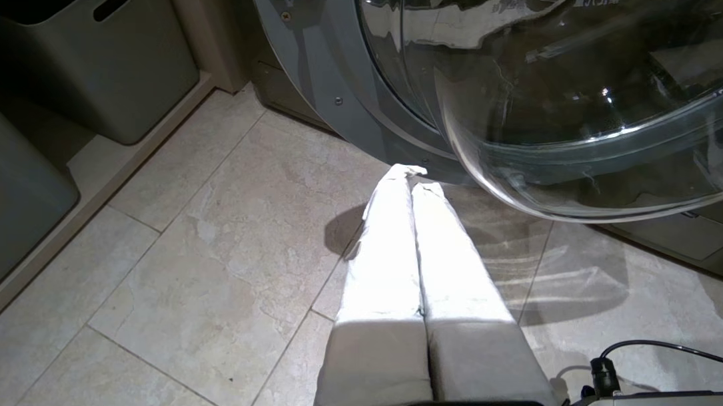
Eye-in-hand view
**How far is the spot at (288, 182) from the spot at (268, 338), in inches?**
About 13.2 in apart.

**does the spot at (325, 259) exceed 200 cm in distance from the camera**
no

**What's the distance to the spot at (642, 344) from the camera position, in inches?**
Roughly 29.2 in from the viewpoint.

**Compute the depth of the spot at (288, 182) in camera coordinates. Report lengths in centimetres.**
Close to 95.1 cm.

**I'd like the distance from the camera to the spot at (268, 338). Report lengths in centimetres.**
It's roughly 77.6 cm from the lens.

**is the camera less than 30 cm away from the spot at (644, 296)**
no

